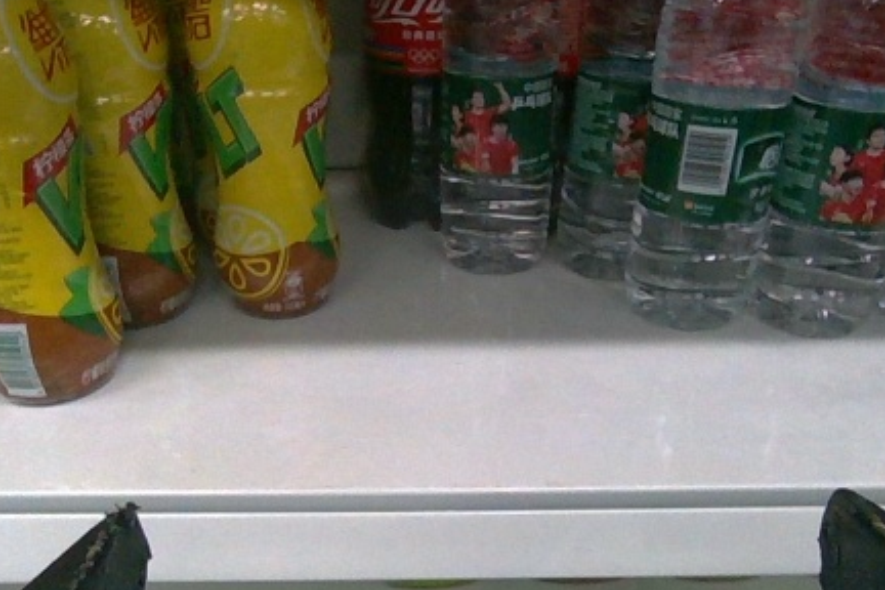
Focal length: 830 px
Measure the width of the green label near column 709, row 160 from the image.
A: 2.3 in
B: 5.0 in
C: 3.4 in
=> A
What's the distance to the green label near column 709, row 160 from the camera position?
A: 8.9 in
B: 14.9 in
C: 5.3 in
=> B
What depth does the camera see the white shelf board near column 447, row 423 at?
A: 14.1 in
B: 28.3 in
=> A
